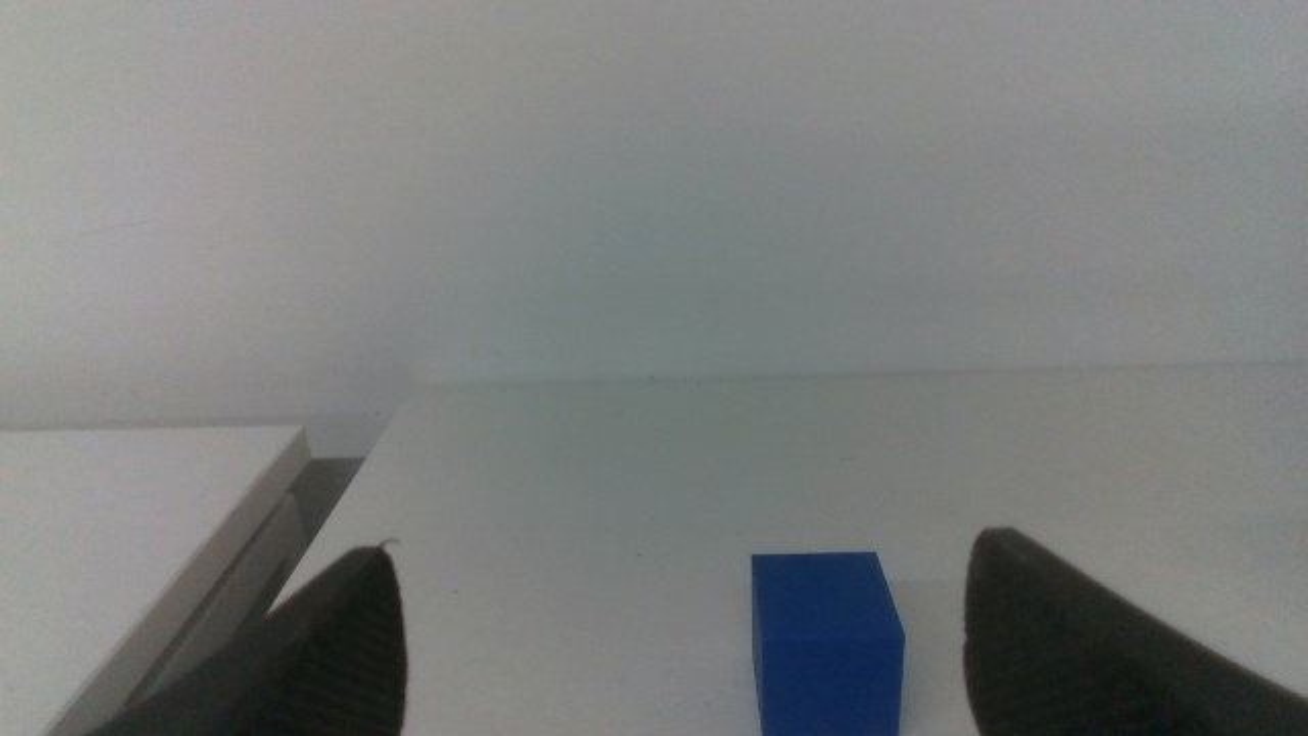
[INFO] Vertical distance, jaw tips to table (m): 0.196
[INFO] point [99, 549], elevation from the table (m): 0.000
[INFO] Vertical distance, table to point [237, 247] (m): 0.105
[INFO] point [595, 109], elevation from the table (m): 0.185
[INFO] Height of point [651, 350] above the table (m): 0.022
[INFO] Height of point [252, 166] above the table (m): 0.159
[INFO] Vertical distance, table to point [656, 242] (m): 0.099
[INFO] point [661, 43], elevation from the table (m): 0.222
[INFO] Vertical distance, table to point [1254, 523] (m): 0.000
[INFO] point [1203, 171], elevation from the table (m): 0.132
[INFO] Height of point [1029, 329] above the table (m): 0.029
